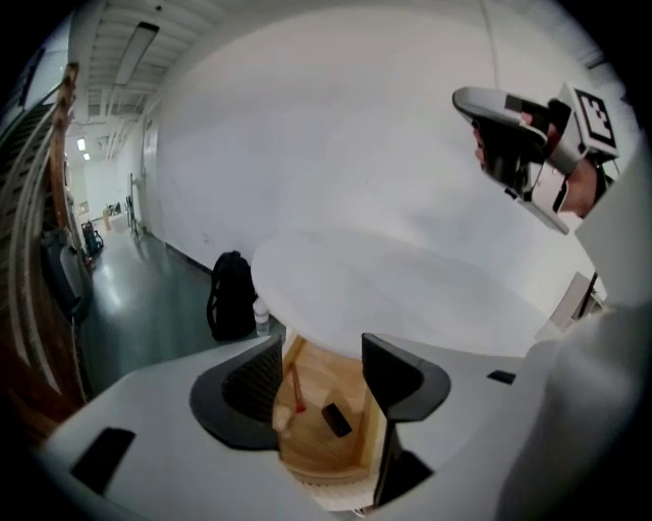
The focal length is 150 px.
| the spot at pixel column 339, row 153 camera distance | 23.2 in |
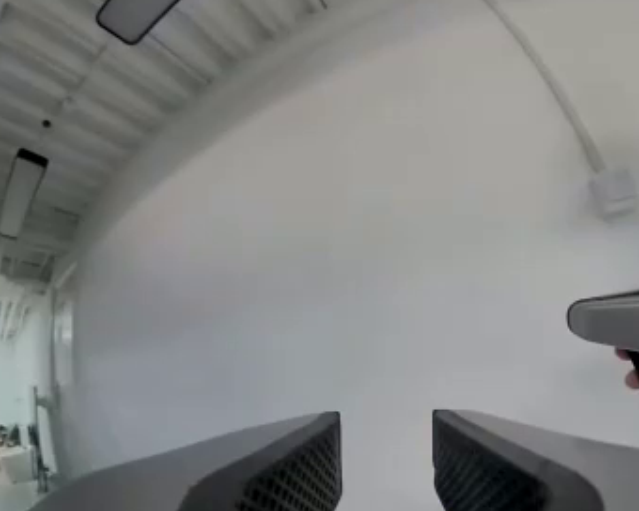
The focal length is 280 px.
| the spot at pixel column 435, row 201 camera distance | 24.4 in |
